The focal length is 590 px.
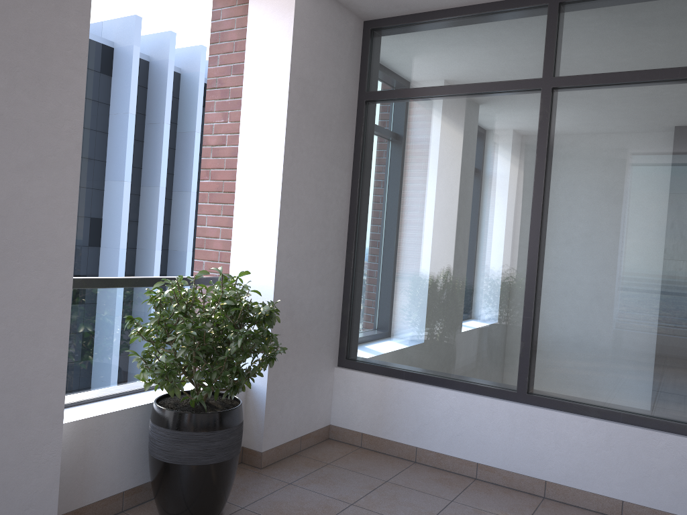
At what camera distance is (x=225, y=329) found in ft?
8.81

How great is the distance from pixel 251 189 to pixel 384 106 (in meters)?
1.13

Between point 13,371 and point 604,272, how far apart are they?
2905mm

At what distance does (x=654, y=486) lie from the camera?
3099mm

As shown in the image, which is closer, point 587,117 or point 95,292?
point 95,292

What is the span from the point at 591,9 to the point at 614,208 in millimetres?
1142

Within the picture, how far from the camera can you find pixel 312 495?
10.4 ft

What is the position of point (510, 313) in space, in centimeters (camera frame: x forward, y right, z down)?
(356, 100, 34)

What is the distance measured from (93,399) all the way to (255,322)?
2.92 ft

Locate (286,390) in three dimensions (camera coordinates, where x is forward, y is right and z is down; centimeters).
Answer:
(365, -35, 82)

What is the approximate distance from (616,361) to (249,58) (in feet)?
9.02

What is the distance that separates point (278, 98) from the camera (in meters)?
3.48

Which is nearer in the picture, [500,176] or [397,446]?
[500,176]

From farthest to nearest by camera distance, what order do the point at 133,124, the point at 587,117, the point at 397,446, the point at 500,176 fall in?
the point at 133,124
the point at 397,446
the point at 500,176
the point at 587,117

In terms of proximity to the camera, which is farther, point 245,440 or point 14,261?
point 245,440

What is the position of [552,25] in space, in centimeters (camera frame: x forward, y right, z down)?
(345, 121, -134)

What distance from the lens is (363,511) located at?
3.03 metres

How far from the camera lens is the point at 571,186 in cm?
340

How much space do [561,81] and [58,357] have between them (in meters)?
2.96

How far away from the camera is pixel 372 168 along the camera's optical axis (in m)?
4.07

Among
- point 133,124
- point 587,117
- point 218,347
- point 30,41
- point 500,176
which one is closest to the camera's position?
point 30,41

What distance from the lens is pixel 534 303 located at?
3474mm

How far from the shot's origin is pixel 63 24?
7.34 ft
